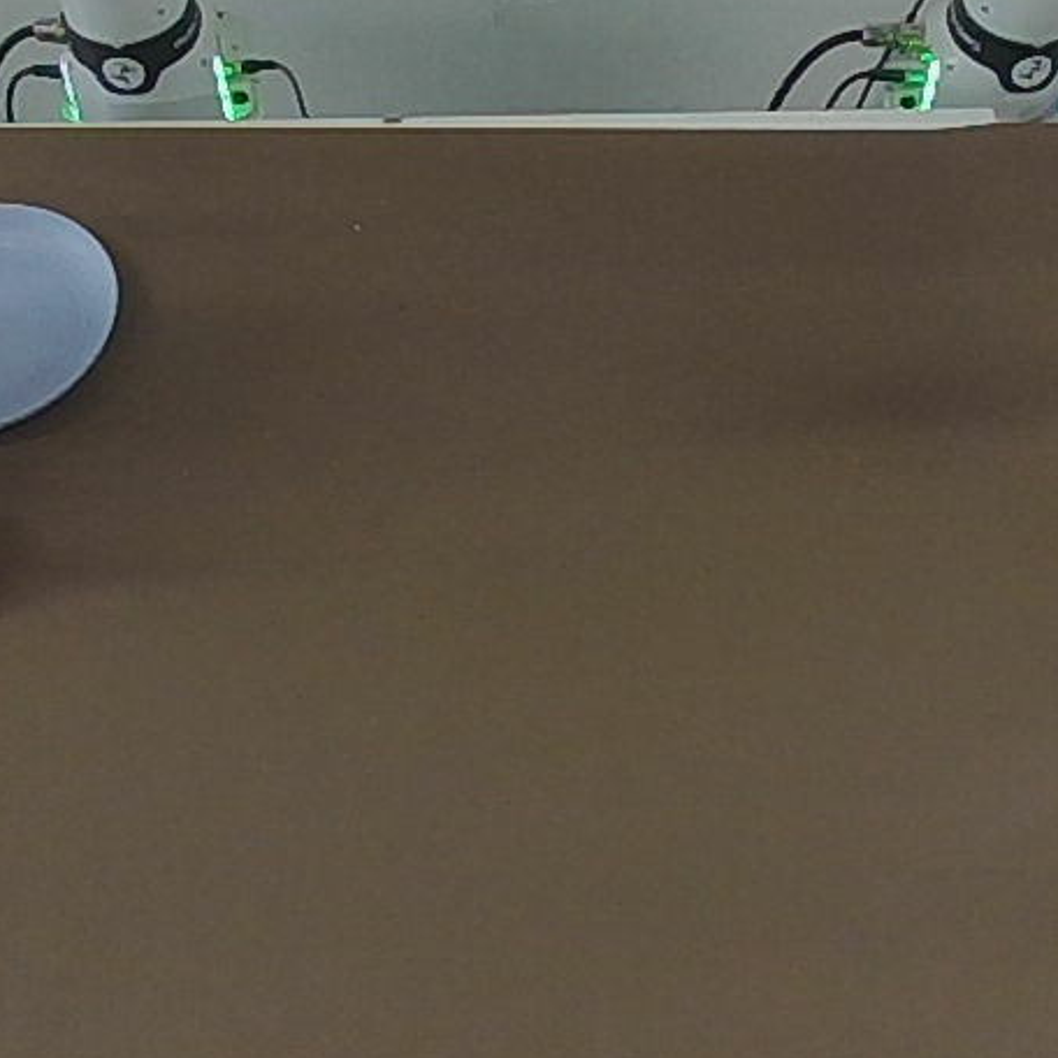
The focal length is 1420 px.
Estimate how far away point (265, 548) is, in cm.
99.7
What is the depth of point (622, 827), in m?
0.888
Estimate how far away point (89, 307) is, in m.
1.105
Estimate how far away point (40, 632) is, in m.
0.958
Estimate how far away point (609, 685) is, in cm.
94.2
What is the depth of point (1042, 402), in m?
1.080
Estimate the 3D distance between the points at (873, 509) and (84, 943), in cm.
58.8
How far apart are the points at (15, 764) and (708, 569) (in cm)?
47.1
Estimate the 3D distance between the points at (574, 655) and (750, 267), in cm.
37.2
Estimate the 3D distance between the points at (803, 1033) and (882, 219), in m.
0.652
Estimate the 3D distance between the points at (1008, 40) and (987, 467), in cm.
45.9
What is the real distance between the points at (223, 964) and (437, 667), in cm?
22.1
